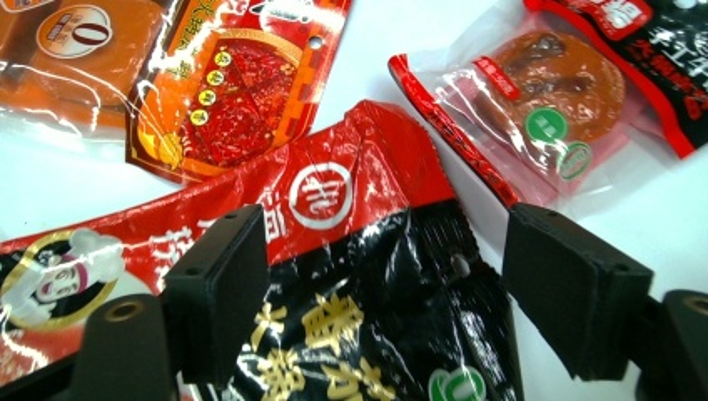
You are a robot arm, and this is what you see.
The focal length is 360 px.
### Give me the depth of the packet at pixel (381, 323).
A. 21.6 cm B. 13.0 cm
B

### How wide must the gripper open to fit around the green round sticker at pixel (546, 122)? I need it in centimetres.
1.7 cm.

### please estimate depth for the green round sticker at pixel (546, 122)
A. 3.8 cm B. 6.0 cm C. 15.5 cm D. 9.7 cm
C

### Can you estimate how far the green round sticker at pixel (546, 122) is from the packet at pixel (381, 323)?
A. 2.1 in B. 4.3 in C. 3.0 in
B

